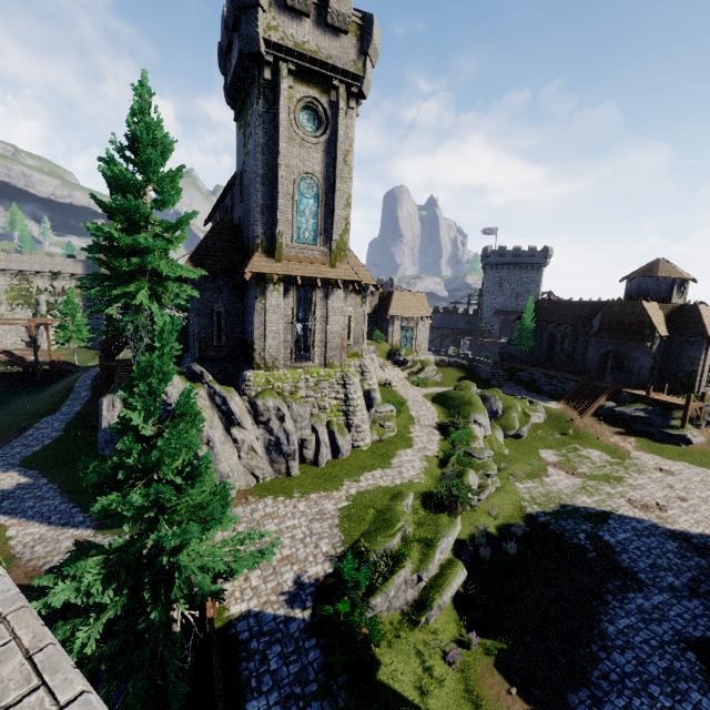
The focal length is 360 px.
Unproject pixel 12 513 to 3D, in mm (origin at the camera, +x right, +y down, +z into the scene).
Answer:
(-18950, 8753, 19656)

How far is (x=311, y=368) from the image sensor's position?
2228cm

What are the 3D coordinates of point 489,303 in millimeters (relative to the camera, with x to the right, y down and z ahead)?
(25676, -9827, 67625)

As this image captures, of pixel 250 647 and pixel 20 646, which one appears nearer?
pixel 20 646

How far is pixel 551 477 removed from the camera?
2516 cm

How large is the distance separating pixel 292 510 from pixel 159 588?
7.62 meters

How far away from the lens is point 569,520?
66.1 ft

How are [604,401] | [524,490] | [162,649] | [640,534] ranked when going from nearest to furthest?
[162,649]
[640,534]
[524,490]
[604,401]

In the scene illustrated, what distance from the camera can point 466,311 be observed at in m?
71.8

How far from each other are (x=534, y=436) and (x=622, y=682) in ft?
73.4

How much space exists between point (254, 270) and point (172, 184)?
529 cm

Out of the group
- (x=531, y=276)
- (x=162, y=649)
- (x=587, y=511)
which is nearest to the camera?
(x=162, y=649)

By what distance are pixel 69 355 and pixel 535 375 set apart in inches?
2915

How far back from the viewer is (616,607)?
14.8m

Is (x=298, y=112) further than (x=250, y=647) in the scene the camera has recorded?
Yes

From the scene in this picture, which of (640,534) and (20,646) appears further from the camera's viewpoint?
(640,534)

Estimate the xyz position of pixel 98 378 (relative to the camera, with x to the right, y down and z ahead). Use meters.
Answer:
(-27.11, 2.52, 37.47)

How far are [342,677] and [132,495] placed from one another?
8316 mm

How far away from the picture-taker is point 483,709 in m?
10.9

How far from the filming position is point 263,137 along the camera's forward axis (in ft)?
62.4

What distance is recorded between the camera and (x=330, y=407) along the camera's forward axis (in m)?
22.4

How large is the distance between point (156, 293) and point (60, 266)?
6442cm

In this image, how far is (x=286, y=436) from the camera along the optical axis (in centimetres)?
1902
